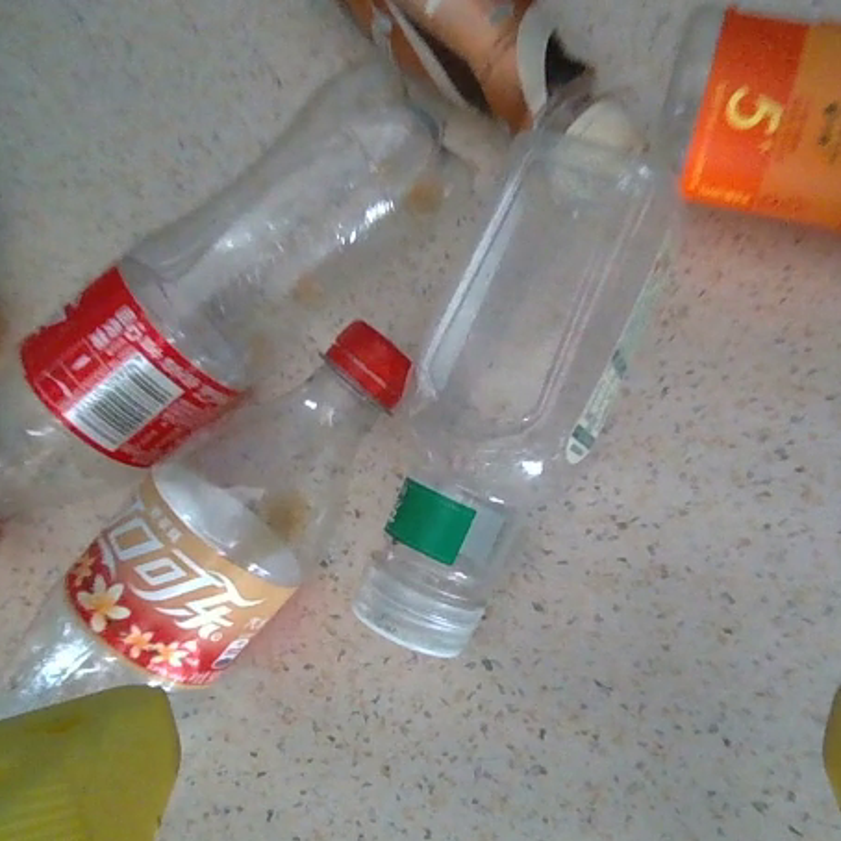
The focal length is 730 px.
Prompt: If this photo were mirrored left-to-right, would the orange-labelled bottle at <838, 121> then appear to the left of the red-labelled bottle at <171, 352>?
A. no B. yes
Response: B

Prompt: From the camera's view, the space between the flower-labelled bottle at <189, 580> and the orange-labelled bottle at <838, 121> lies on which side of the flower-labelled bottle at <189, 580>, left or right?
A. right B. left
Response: A

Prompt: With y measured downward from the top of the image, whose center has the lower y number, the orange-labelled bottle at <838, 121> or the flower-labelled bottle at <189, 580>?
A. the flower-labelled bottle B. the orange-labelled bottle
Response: B

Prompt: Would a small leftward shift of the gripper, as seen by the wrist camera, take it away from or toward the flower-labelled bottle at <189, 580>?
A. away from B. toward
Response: B

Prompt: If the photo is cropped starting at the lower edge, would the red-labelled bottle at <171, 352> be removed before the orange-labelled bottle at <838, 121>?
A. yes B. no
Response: A

